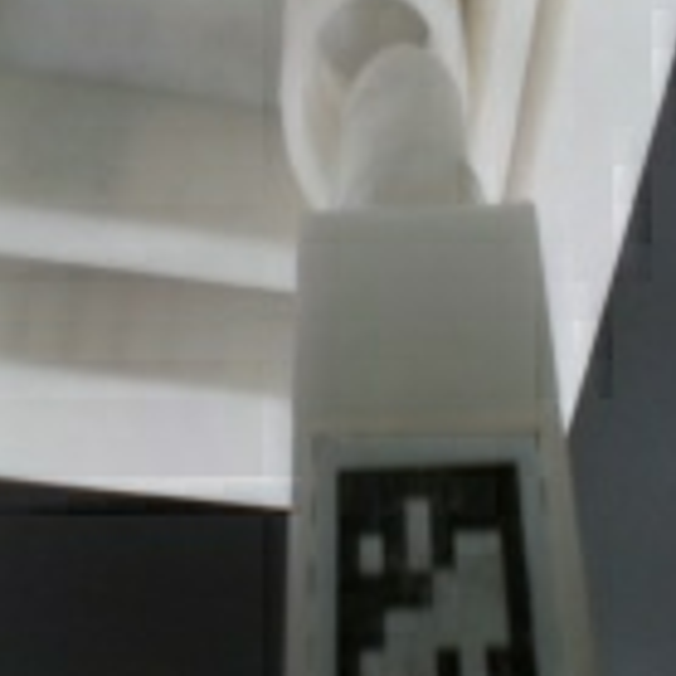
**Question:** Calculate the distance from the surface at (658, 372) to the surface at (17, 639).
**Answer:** 199 millimeters

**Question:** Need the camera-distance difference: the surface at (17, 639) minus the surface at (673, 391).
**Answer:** 42 millimeters

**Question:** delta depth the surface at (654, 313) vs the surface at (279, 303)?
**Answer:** 26 millimeters

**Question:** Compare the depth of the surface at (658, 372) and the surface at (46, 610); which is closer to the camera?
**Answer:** the surface at (658, 372)

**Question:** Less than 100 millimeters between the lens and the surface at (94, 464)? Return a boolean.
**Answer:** false

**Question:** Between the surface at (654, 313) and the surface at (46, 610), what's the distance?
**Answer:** 185 millimeters

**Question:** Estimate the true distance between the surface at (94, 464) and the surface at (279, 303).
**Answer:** 46 millimeters

